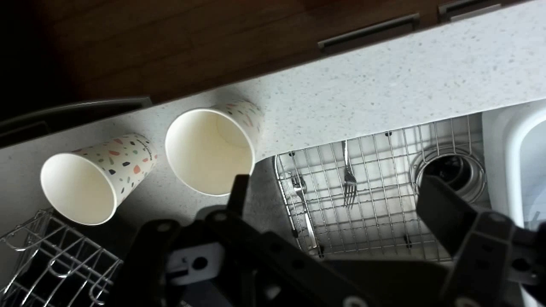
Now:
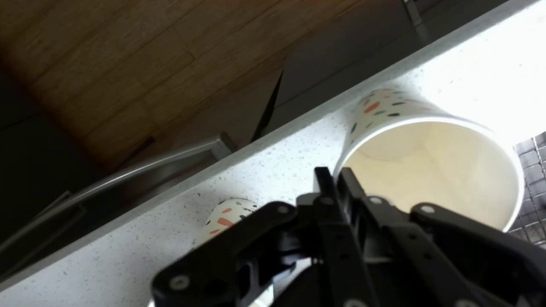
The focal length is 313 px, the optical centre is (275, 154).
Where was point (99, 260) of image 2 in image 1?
[36, 154]
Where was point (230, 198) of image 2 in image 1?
[133, 132]
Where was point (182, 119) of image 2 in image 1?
[168, 95]
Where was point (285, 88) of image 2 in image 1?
hidden
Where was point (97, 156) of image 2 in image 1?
hidden
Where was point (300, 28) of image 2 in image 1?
[288, 48]
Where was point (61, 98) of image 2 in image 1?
[69, 46]
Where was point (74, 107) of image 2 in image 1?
[79, 57]
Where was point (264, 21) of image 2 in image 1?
[260, 33]
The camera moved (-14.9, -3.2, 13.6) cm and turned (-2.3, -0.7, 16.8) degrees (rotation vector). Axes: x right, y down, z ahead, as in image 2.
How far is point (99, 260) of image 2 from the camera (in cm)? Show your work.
Match in image 1: (36, 154)
Lens distortion: small
With the camera's turn undone = (36, 154) rotated by (2.3, 0.7, -16.8) degrees = (51, 209)
Shift in y = 209 - 260 = -51 px
Pixels from centre = 209 - 154 = 55 px
Depth = (focal length · move down - pixels from centre · move ahead) / shift = (313 · (-3.2) - 55 · 13.6) / (-51) = (-1001.6 - 748) / (-51) = -1749.6 / (-51) = 34.3 cm
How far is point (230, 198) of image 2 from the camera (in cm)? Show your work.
Match in image 1: (133, 132)
Lens distortion: small
With the camera's turn undone = (133, 132) rotated by (2.3, 0.7, -16.8) degrees = (135, 161)
Shift in x = 135 - 230 = -95 px
Pixels from centre = 135 - 275 = -140 px
Depth = (focal length · move right - pixels from centre · move ahead) / shift = (313 · (-14.9) - (-140) · 13.6) / (-95) = (-4663.7 - (-1904)) / (-95) = -2759.7 / (-95) = 29.0 cm
